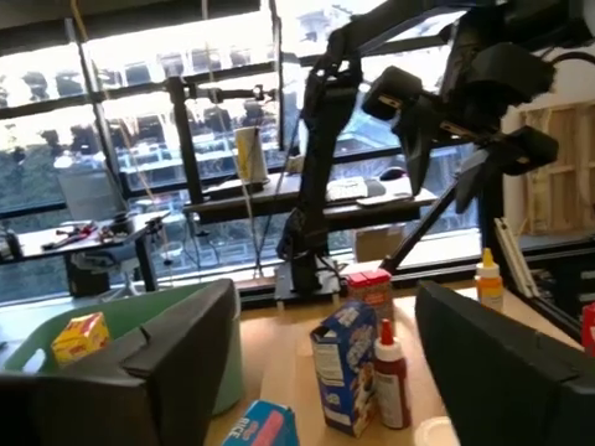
Q1. Left/right offset of the blue cereal box located at <345, 335> with respect to the end effector? Round it.
A1. 5 cm right

Q2. Project the fingertip-to-blue cereal box located at <345, 335> vector onto the approach axis: how long is it? Round it.
A2. 25 cm

